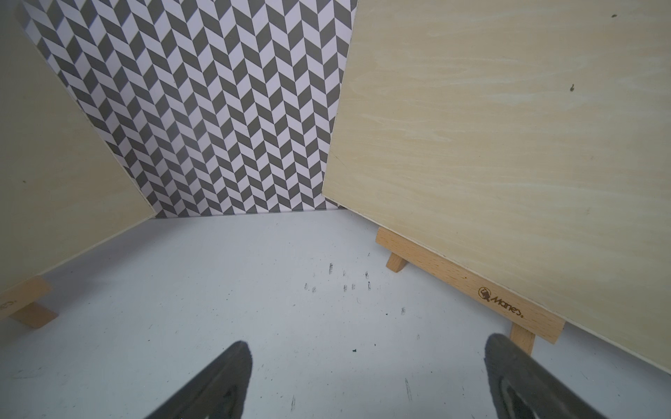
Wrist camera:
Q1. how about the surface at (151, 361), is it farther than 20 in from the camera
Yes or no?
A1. no

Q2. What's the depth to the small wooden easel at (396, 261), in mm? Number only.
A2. 309

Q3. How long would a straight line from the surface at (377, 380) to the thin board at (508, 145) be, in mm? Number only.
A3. 223

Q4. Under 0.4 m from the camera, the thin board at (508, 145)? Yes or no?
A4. yes

